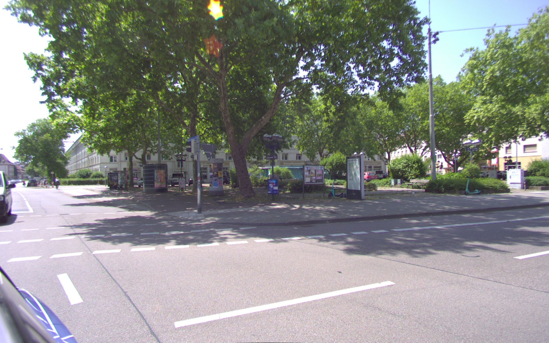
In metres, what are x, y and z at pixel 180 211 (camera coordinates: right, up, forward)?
(-4.39, -1.94, 13.92)

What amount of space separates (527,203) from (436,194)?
5.85 metres

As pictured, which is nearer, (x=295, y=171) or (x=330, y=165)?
(x=330, y=165)

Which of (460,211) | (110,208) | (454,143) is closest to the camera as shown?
(460,211)

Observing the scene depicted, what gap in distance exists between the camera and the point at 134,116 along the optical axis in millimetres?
29689

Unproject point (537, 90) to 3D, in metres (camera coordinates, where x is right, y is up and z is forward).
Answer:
(35.58, 10.33, 37.93)

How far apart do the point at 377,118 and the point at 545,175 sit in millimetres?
33846

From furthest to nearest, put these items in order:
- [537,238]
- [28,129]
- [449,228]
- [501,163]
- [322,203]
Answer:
[28,129] → [501,163] → [322,203] → [449,228] → [537,238]

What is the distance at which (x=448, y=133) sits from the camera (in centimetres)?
4794

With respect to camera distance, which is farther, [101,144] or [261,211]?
[101,144]

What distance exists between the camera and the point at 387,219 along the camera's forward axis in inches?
415

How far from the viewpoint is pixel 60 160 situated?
7355 cm

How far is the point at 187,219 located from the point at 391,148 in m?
54.4

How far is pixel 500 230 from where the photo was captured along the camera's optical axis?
7.91 metres

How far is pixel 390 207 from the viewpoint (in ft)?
41.5

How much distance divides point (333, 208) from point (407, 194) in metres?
10.3

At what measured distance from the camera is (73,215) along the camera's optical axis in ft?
41.7

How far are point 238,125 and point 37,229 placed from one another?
1786 centimetres

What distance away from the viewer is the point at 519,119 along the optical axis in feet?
125

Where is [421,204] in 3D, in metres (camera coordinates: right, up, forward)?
(7.27, -1.57, 13.69)

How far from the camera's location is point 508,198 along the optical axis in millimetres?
15789

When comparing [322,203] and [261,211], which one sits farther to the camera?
[322,203]

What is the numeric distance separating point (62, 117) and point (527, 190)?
44380mm
